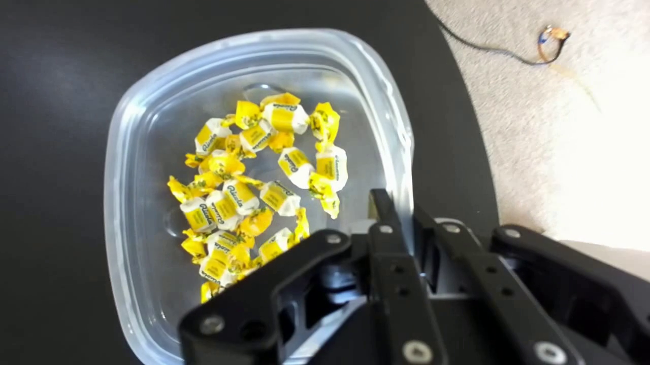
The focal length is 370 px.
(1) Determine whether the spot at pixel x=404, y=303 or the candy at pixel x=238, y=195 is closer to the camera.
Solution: Going with the spot at pixel x=404, y=303.
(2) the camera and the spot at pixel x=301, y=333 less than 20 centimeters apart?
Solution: yes
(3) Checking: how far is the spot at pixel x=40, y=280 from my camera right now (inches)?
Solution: That's 11.5 inches.
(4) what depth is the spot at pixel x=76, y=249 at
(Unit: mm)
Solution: The camera is 300 millimeters from the spot at pixel x=76, y=249.
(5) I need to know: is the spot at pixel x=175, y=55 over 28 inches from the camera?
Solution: no
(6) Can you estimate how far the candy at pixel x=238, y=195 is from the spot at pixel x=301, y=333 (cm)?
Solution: ~12.2 centimeters
